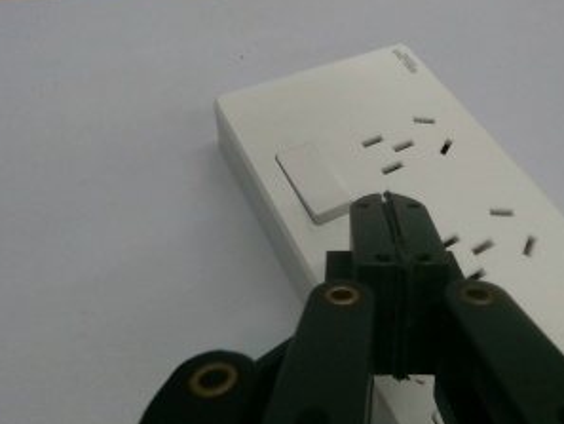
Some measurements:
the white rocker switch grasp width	1.4 centimetres
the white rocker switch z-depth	13.2 centimetres
